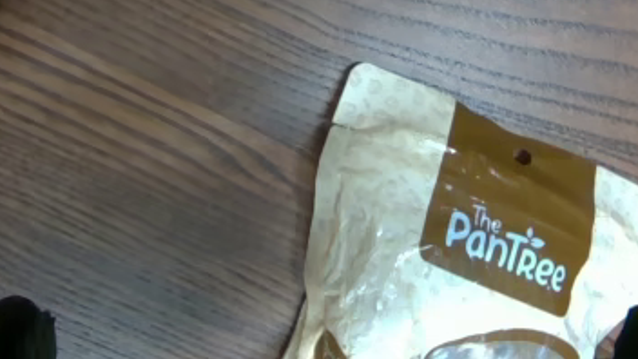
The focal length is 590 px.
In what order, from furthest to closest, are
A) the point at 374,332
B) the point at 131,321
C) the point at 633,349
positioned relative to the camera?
the point at 131,321, the point at 374,332, the point at 633,349

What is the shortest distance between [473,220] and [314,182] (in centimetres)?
6.4

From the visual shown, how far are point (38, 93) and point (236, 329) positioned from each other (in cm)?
12.2

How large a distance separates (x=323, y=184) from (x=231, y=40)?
0.067 meters

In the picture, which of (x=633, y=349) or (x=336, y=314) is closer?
(x=633, y=349)

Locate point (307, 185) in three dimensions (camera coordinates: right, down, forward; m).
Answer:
(-0.005, 0.002, 0.240)

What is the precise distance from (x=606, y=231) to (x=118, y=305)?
0.197 meters

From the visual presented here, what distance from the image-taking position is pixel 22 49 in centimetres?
22.2

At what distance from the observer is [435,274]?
0.214m

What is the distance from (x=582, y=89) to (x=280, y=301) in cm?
15.4

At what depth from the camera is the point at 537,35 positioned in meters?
0.237

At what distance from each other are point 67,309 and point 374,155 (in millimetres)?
137

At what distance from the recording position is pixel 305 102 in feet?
0.767

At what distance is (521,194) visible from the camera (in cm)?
22.3

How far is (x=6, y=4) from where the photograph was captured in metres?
0.218

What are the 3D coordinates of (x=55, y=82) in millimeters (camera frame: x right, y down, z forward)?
(-101, -38, 225)

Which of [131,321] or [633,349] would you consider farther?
[131,321]

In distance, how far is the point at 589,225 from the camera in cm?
23.0

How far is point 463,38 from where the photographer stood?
0.234 metres

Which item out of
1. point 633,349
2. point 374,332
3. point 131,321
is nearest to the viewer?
point 633,349

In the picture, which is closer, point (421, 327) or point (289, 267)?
point (421, 327)

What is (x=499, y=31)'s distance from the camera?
23.5 centimetres

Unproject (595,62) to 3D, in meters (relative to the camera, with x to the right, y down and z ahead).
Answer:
(0.116, -0.049, 0.241)
